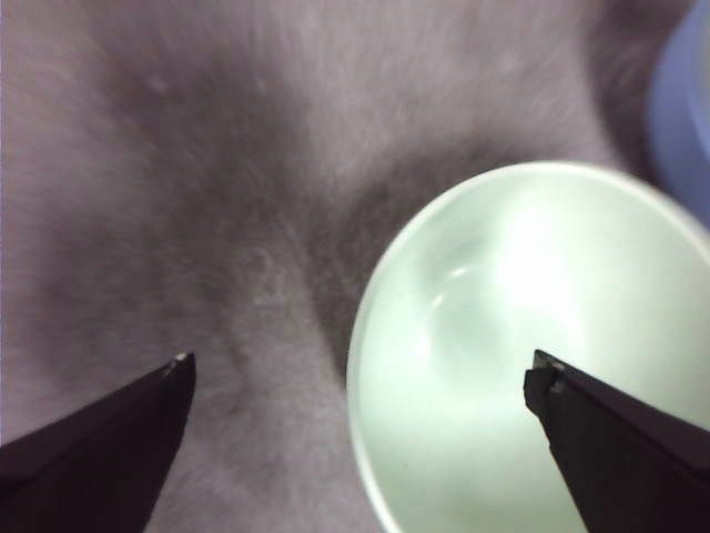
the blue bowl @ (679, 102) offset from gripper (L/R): Right: 12 centimeters
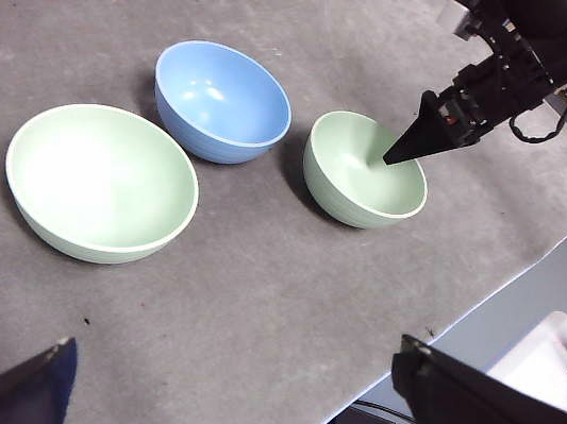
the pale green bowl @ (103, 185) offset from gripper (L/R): Left: 11 centimeters
